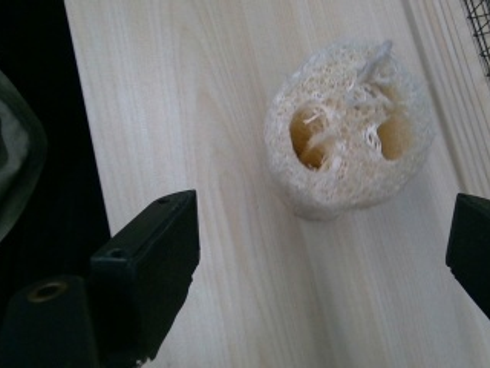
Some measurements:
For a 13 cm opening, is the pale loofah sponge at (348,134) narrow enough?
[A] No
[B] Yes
[B] Yes
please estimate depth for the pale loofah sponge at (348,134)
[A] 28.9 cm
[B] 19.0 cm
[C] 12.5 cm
[C] 12.5 cm
